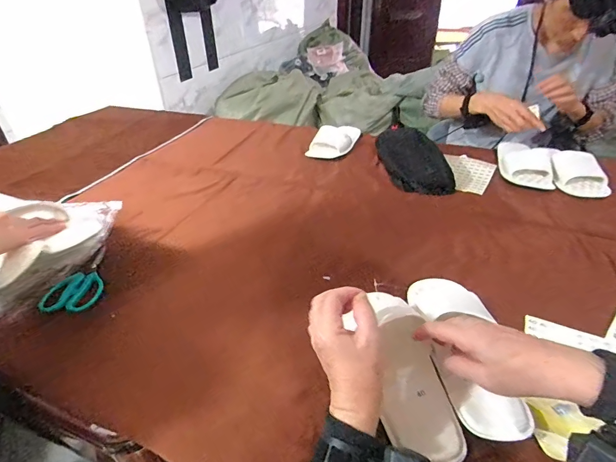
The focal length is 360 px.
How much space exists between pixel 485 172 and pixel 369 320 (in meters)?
0.694

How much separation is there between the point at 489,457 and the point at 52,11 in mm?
2665

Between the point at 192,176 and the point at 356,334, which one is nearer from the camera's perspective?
the point at 356,334

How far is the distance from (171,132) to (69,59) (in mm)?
1499

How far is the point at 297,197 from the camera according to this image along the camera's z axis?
0.821 m

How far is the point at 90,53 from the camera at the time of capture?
196.4 centimetres

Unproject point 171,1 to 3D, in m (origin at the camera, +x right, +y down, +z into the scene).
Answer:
(-0.676, -1.133, 1.766)

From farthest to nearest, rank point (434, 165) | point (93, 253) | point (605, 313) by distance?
point (434, 165) → point (93, 253) → point (605, 313)

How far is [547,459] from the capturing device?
365 mm

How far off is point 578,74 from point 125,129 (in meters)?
1.407

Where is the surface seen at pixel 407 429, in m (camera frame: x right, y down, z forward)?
(0.102, 0.206, 0.379)

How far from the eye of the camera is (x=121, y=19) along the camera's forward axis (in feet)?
5.675

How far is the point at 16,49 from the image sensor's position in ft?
6.963

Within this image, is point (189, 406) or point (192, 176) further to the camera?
point (192, 176)

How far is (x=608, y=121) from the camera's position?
1.155 m

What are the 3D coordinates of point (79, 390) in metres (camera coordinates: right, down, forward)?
(-0.362, 0.252, 0.559)

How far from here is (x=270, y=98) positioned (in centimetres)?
218.6

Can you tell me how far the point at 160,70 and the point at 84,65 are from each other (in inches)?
23.74

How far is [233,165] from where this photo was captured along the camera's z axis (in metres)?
0.961

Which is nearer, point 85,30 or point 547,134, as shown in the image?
point 547,134

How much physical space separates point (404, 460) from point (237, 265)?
472 millimetres

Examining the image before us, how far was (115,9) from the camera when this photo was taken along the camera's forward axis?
5.631 feet

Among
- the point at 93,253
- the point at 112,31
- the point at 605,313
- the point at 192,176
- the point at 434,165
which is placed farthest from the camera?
the point at 112,31
